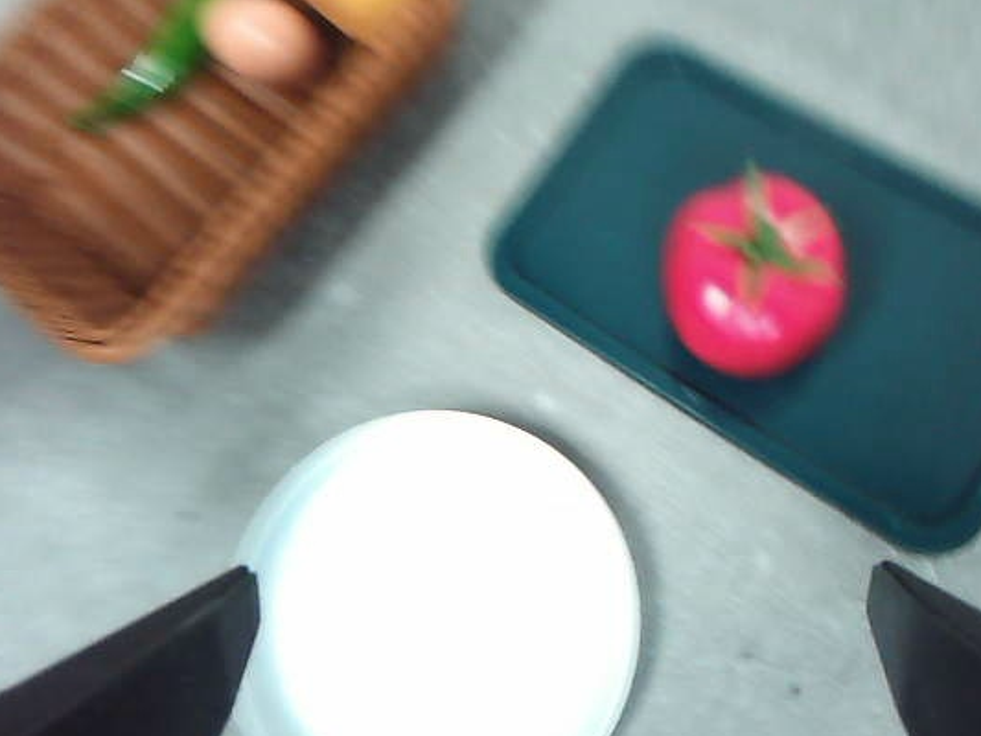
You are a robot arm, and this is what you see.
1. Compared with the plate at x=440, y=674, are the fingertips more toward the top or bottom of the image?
The fingertips are closer to the top edge than the plate at x=440, y=674.
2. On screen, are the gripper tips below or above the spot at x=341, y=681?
In the picture, the gripper tips are above the spot at x=341, y=681.
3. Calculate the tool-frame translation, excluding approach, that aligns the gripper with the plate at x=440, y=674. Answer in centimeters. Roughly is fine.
Aligning the claw with the plate at x=440, y=674 in the gripper frame takes 6 cm to the left and 18 cm down.
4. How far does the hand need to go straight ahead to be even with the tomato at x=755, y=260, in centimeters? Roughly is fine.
Roughly 23 cm.
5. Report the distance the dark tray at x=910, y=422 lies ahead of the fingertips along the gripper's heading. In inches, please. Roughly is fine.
Roughly 10 in ahead of the tips.
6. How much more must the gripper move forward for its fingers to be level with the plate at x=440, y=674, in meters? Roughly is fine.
0.20 m or so.
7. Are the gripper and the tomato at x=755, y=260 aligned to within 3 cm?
No
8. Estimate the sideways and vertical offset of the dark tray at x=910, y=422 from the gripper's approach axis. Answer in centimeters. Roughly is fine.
The gripper should go 16 cm to the right and 8 cm down.
